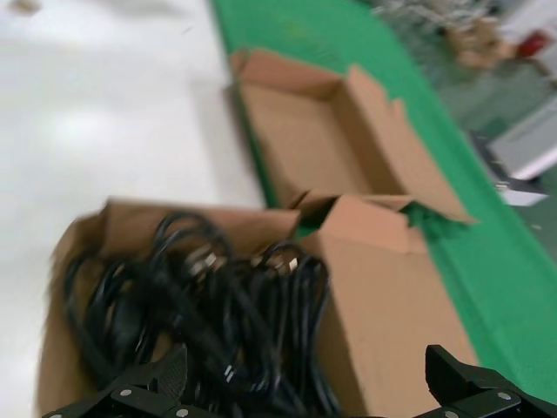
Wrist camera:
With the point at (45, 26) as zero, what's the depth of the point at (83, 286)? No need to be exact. -6 inches
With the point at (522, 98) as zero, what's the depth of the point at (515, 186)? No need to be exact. -94 inches
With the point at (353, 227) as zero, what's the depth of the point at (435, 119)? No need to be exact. 16 inches
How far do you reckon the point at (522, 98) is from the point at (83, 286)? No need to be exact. 225 inches
